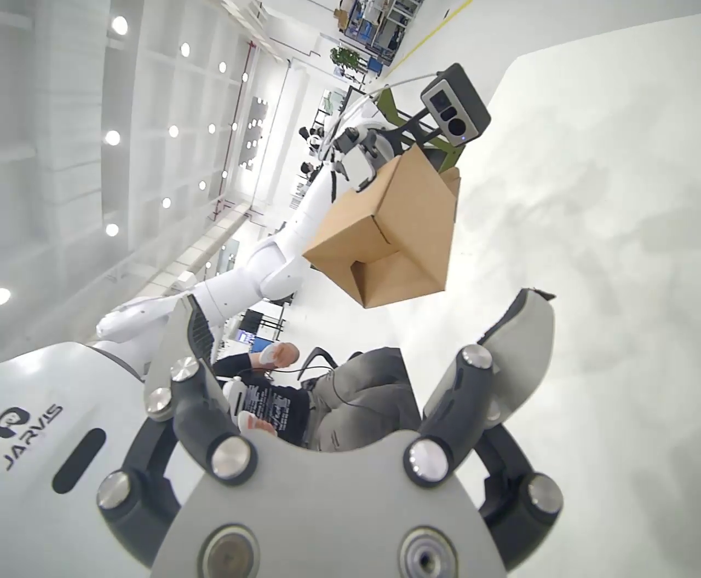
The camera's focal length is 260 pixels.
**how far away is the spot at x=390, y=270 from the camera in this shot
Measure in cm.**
approximately 21 cm

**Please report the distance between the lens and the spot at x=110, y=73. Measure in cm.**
approximately 326 cm

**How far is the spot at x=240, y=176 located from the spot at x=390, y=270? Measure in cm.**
approximately 685 cm

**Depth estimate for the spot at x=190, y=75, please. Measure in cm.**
approximately 439 cm

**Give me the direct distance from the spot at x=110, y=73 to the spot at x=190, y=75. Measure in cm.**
approximately 145 cm

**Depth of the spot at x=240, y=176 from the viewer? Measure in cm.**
approximately 618 cm

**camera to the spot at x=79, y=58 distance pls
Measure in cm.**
approximately 285 cm

